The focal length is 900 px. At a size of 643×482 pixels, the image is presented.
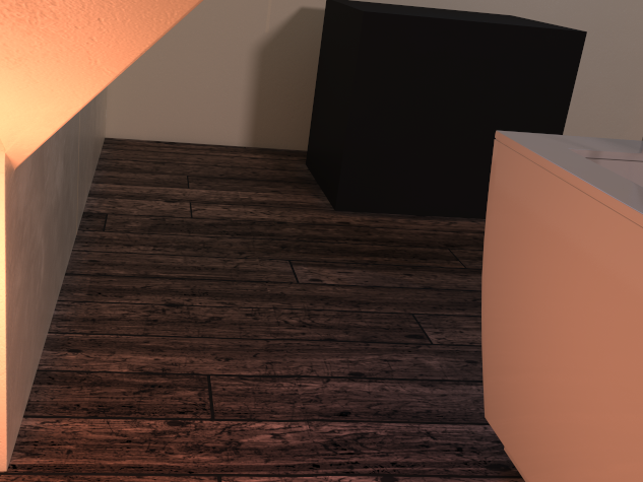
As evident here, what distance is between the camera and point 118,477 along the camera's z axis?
1.66 meters

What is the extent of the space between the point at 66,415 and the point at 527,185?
1.03m

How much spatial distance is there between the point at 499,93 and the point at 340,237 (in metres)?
0.87

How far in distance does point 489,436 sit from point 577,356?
1.98 ft

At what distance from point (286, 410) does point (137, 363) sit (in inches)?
15.4

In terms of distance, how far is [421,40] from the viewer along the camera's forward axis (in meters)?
3.38

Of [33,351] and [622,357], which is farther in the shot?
[33,351]

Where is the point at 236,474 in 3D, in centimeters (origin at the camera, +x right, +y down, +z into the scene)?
(-16, 45, 171)

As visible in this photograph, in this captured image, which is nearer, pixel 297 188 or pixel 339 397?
pixel 339 397

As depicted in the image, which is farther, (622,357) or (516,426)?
(516,426)

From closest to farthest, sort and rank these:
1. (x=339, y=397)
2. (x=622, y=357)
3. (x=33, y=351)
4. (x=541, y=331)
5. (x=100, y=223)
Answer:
(x=622, y=357), (x=541, y=331), (x=33, y=351), (x=339, y=397), (x=100, y=223)

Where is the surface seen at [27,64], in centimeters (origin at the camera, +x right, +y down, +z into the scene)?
(-34, -21, 105)

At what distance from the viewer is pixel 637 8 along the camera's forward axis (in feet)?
15.2

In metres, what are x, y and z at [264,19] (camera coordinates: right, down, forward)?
(-0.28, -1.07, 4.35)

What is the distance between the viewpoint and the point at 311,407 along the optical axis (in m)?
2.00

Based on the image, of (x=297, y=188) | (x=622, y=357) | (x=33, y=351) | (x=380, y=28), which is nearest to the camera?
(x=622, y=357)

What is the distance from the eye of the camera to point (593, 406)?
1360 mm

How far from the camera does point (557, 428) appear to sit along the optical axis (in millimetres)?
1491

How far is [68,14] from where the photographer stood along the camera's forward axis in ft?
3.01

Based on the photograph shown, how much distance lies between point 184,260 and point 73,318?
572 millimetres

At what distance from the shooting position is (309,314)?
2.51 metres

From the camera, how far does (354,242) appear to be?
3.20 metres

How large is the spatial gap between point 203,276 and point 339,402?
2.69ft
